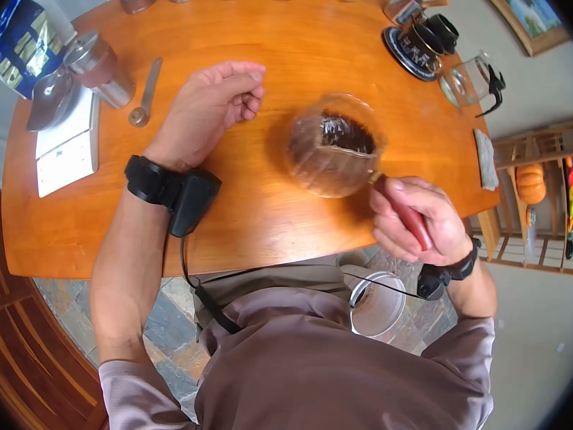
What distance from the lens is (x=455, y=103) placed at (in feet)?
1.11

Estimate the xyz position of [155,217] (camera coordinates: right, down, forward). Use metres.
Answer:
(-0.128, 0.003, 0.189)

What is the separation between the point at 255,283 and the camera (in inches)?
18.16

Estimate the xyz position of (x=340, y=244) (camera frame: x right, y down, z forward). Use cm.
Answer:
(6.9, 3.8, 27.9)

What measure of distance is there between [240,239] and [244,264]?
0.102ft

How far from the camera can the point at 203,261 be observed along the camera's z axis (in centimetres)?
24.2

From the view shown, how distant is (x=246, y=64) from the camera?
201 millimetres

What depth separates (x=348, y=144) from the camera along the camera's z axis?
0.24 meters

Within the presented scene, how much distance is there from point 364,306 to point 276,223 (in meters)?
0.98

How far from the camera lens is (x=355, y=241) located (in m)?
0.29

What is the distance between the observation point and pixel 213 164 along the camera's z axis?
245 millimetres

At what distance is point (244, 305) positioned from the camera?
0.39m

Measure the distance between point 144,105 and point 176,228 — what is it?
176 millimetres

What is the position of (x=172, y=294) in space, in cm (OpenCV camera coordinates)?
(-53.9, 38.5, 90.5)

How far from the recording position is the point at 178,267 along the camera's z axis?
0.761 ft
